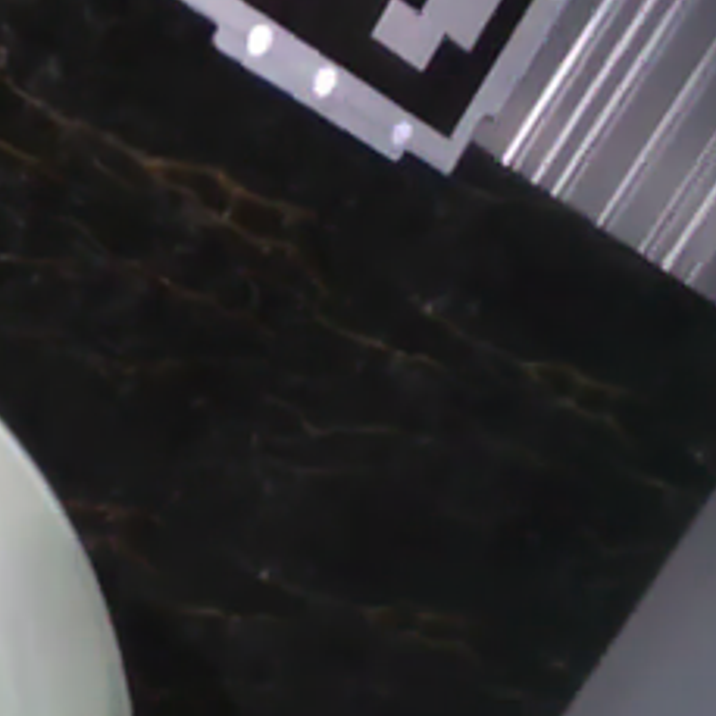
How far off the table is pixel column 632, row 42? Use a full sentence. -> Measured up from the table, pixel column 632, row 42 is at 0.0 cm.
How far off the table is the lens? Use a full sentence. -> The camera is 43.1 cm above the table.
